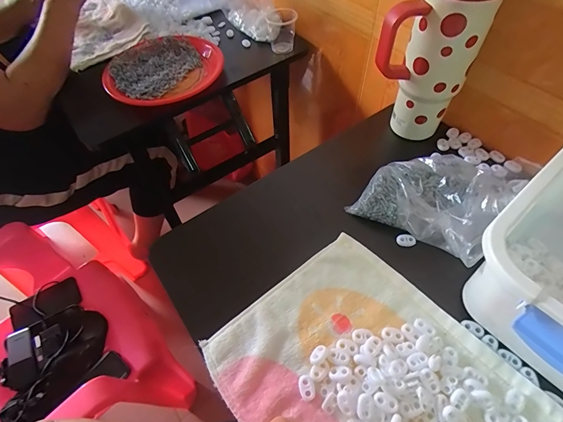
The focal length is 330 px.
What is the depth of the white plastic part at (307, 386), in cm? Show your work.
Edge pixels: (304, 375), (308, 401)
Actual size ~ 2.7 cm
Size in pixels = sqrt((308 - 304)**2 + (401 - 375)**2) = 26 px
Distance from the camera = focal length * actual size / size in pixels = 330 * 2.7 / 26 = 34.3 cm
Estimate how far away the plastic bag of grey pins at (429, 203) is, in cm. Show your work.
Edge pixels: (357, 198), (483, 255)
Actual size ~ 16.8 cm
Size in pixels = sqrt((483 - 357)**2 + (255 - 198)**2) = 138 px
Distance from the camera = focal length * actual size / size in pixels = 330 * 16.8 / 138 = 40.2 cm
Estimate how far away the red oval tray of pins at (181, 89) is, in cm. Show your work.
Edge pixels: (111, 97), (221, 51)
Actual size ~ 24.2 cm
Size in pixels = sqrt((221 - 111)**2 + (97 - 51)**2) = 119 px
Distance from the camera = focal length * actual size / size in pixels = 330 * 24.2 / 119 = 67.1 cm
